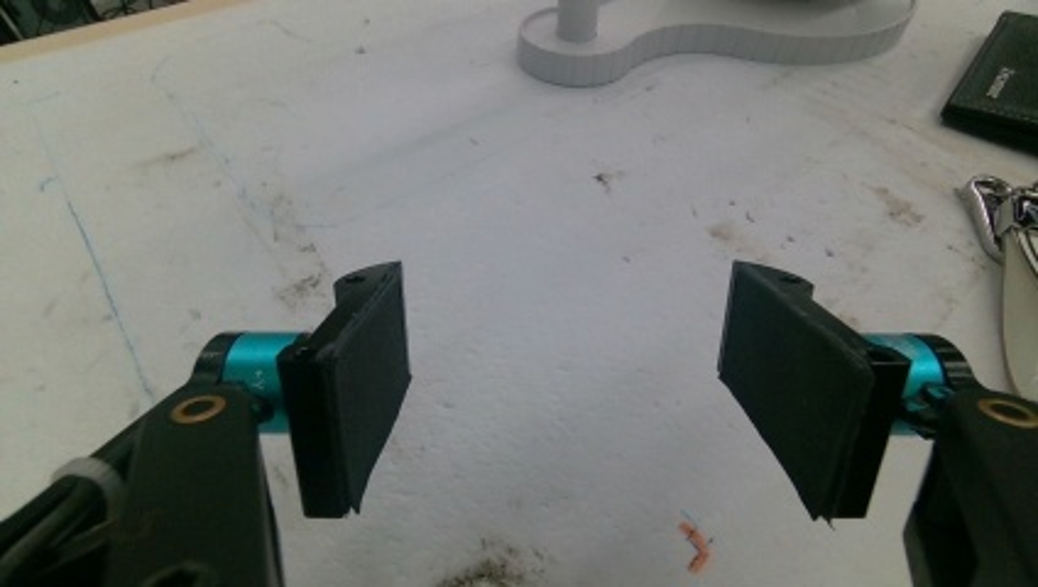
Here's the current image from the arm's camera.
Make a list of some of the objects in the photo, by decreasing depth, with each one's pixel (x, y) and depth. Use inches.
- gray plastic stand: [574, 42], 10.1 in
- silver metal clasp: [997, 206], 7.8 in

